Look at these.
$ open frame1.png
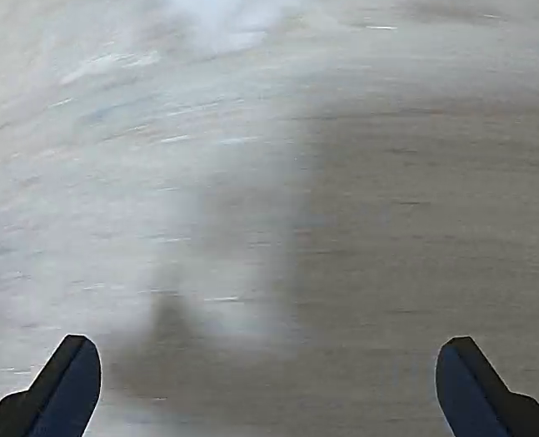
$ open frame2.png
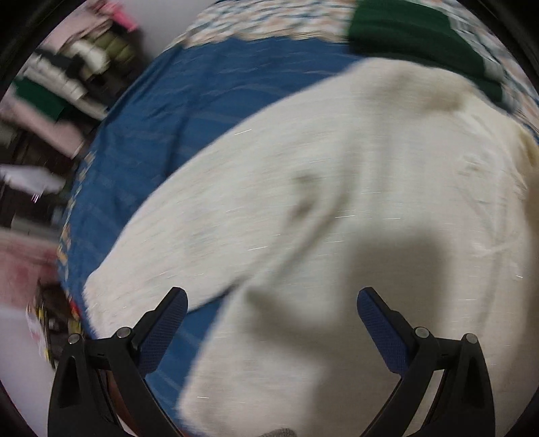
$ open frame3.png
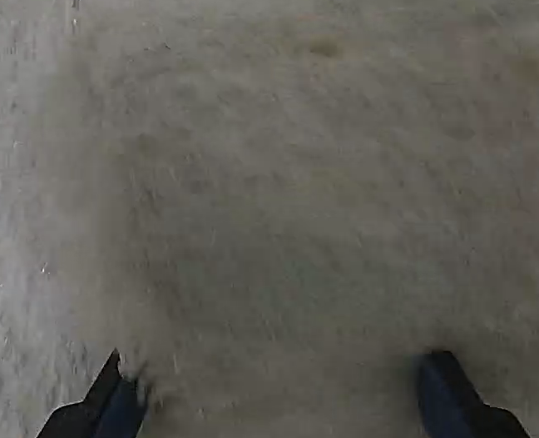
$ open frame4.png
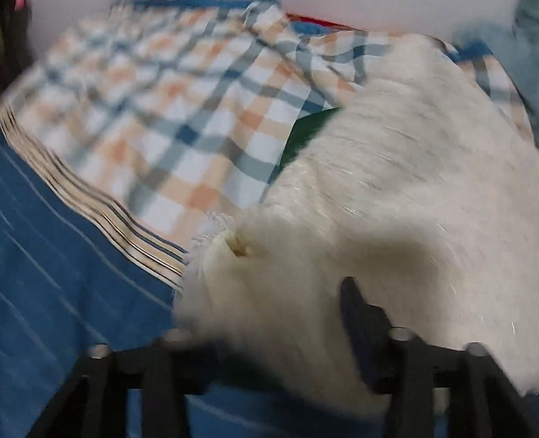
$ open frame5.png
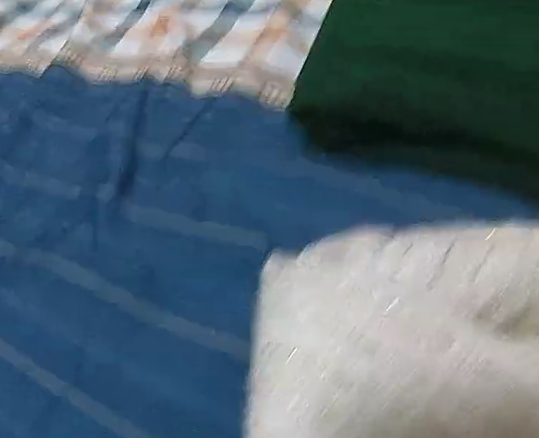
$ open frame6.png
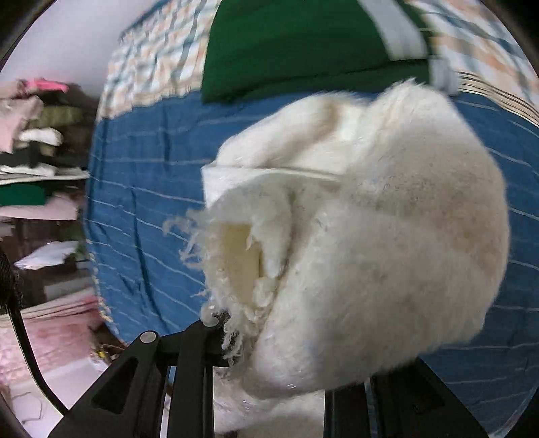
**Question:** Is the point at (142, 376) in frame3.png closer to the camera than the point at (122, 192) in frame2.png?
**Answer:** Yes

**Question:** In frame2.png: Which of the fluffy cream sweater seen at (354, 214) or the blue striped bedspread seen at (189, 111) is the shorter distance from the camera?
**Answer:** fluffy cream sweater

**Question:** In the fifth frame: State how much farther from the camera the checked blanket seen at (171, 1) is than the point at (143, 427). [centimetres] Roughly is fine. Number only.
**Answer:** 33

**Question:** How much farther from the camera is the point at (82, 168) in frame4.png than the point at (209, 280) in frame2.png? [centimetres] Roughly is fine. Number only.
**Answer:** 9

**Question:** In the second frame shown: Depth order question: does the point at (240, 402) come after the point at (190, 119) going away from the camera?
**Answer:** No

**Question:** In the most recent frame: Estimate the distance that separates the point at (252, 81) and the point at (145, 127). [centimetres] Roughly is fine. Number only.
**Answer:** 30

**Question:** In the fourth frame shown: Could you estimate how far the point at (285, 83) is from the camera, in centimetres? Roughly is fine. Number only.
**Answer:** 38

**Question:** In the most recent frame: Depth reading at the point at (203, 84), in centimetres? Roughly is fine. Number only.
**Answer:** 23

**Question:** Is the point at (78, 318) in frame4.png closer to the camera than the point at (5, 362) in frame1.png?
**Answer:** No

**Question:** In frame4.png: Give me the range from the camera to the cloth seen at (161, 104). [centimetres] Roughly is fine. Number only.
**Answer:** 34

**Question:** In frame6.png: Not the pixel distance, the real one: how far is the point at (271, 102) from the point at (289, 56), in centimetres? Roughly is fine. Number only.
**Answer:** 7

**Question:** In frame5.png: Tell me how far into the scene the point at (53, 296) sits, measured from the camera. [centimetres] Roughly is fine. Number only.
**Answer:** 28

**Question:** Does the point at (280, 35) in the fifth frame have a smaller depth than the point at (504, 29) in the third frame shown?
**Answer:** No

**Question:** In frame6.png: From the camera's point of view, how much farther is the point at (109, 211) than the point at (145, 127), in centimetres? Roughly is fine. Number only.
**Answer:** 10

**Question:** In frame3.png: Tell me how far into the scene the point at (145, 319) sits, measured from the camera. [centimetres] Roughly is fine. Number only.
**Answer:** 11

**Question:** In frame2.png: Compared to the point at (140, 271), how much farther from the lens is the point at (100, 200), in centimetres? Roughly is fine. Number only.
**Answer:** 8

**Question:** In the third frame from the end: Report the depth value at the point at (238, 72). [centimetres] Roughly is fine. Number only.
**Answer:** 39

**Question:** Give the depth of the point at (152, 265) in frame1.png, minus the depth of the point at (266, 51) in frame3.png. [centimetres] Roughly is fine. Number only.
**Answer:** 6

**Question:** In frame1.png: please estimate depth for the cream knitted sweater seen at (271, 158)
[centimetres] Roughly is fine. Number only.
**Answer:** 17

